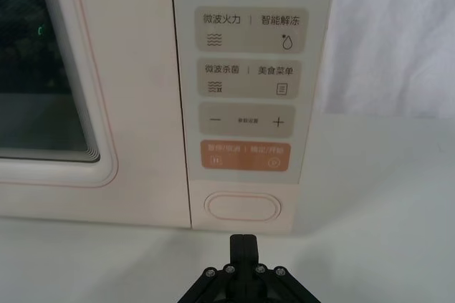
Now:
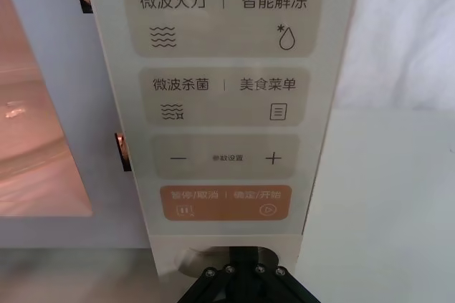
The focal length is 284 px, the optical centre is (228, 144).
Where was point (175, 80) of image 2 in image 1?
[218, 66]
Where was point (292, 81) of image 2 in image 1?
[291, 69]
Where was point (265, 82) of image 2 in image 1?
[274, 69]
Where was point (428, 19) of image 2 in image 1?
[427, 38]
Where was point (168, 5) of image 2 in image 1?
[218, 21]
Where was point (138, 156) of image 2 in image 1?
[189, 117]
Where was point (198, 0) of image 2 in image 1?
[236, 19]
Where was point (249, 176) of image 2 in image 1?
[262, 135]
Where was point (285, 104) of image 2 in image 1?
[286, 84]
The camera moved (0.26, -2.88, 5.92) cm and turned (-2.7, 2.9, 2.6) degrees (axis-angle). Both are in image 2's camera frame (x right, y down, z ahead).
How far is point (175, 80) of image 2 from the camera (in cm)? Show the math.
Same point in image 1: (218, 66)
Lens distortion: small
Corrected for the turn = (218, 66) rotated by (2.7, -2.9, -2.6) degrees = (199, 52)
Parallax in y = 52 - 80 = -28 px
Pixels from centre = 52 - 144 = -92 px
Depth = (focal length · move down - pixels from centre · move ahead) / parallax = (284 · (-2.88) - (-92) · 5.92) / (-28) = (-817.92 - (-544.64)) / (-28) = -273.28 / (-28) = 9.8 cm
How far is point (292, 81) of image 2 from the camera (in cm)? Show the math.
Same point in image 1: (291, 69)
Lens distortion: small
Corrected for the turn = (291, 69) rotated by (2.7, -2.9, -2.6) degrees = (273, 53)
Parallax in y = 53 - 81 = -28 px
Pixels from centre = 53 - 144 = -91 px
Depth = (focal length · move down - pixels from centre · move ahead) / parallax = (284 · (-2.88) - (-91) · 5.92) / (-28) = (-817.92 - (-538.72)) / (-28) = -279.2 / (-28) = 10.0 cm
